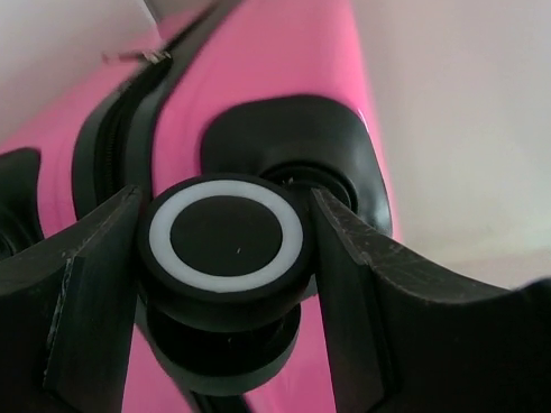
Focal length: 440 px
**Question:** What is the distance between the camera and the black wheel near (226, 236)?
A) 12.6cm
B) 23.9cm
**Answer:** A

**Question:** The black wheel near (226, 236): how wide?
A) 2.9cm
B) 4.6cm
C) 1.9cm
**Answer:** B

